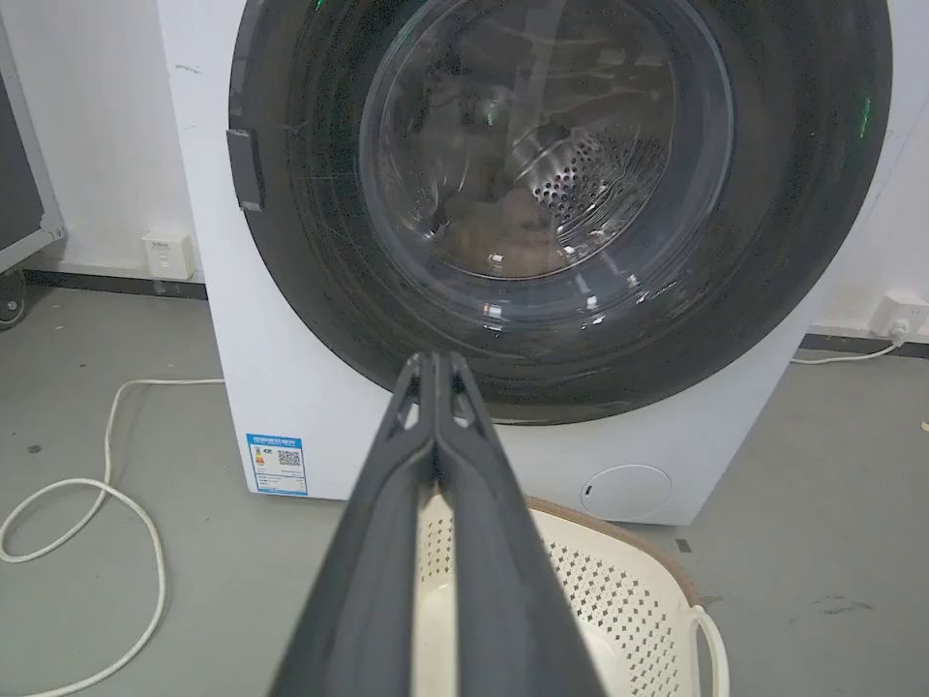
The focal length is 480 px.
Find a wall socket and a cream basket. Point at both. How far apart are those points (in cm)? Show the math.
Wall socket: pixel (903, 308), depth: about 103.7 cm
Cream basket: pixel (632, 596), depth: about 50.3 cm
Gap in the image plane: about 91.8 cm
Depth gap = 103.7 - 50.3 = 53.4 cm
Total distance = sqrt(gap in the image plane^2 + depth gap^2) = sqrt(91.8^2 + 53.4^2) = 106.2 cm
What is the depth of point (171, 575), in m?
0.574
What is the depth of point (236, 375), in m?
0.532
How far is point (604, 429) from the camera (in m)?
0.557
